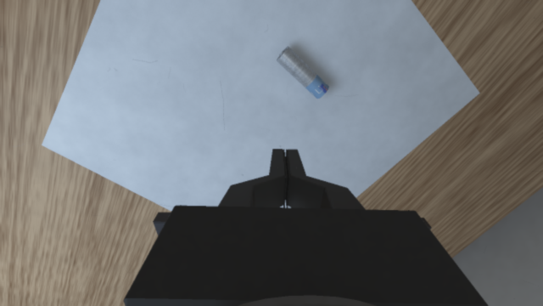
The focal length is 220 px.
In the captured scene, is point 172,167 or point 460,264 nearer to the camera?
point 172,167

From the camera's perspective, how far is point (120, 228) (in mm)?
377

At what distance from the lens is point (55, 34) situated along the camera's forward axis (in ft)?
0.806

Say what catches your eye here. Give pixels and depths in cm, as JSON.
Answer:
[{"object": "battery", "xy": [302, 72], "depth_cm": 25.6}]

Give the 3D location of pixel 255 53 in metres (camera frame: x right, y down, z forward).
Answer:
(-0.019, -0.121, 0.263)

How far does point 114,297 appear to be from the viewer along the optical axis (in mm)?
462

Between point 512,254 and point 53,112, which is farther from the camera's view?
point 512,254

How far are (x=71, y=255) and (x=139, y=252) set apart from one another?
0.122 metres

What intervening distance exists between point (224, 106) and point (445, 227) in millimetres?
459

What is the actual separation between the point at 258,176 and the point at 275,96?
12.7cm

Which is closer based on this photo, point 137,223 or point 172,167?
point 172,167

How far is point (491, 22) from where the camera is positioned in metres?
0.260

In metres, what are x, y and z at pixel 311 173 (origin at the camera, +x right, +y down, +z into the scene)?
(0.064, 0.033, 0.344)

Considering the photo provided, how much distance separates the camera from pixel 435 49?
27.1cm

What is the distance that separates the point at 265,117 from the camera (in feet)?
0.983

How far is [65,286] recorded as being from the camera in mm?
439

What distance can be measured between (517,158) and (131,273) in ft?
2.343

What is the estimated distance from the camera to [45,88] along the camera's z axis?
0.888 ft
